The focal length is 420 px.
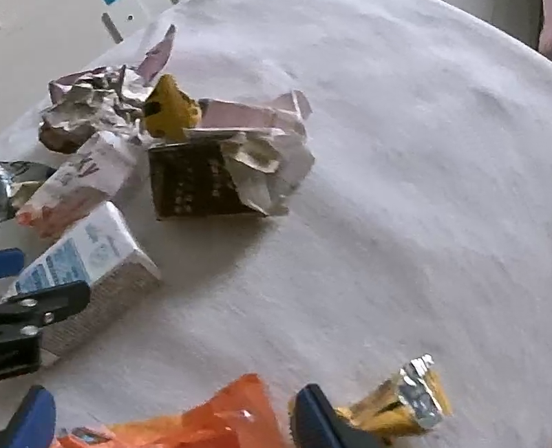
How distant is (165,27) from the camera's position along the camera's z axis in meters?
0.431

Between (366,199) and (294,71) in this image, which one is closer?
(366,199)

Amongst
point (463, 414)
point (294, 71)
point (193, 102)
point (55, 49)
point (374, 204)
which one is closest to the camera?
point (463, 414)

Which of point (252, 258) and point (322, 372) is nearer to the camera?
point (322, 372)

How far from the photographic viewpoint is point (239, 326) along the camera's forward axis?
228mm

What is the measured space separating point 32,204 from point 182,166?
0.111 metres

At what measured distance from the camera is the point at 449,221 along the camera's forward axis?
23.4 centimetres

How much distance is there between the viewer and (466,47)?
1.024 feet

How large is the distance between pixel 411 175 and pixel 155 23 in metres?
0.350

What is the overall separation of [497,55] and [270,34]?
0.676 feet

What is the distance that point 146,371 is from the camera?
0.731 ft

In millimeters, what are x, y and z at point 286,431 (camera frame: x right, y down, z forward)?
(9, 101, 191)

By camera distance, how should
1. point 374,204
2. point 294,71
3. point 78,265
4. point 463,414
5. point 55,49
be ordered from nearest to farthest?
point 463,414, point 78,265, point 374,204, point 294,71, point 55,49

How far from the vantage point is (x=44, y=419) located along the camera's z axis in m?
0.095

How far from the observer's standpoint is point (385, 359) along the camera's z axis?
0.201m

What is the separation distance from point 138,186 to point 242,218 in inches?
3.65

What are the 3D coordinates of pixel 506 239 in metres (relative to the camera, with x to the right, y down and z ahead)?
(0.136, 0.004, 0.220)

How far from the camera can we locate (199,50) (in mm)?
388

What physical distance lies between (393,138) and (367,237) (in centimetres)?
7.8

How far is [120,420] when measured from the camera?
0.682ft

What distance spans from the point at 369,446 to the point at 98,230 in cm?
20.4

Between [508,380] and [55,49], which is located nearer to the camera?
[508,380]

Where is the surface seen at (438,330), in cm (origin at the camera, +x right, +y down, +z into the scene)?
(8.6, 5.1, 20.3)
